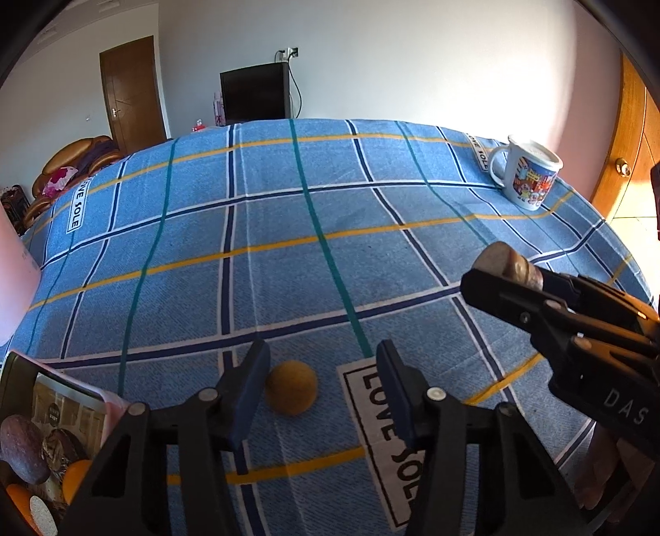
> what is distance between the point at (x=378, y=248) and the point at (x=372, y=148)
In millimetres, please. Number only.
166
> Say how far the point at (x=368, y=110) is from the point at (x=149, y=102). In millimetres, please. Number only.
3707
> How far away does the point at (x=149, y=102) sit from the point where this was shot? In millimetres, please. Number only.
2427
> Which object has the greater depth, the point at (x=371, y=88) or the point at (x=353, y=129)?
point at (x=371, y=88)
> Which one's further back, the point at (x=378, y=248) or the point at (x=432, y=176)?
point at (x=432, y=176)
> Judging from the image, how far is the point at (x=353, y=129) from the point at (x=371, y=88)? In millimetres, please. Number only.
1037
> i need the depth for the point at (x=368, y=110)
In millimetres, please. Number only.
1055
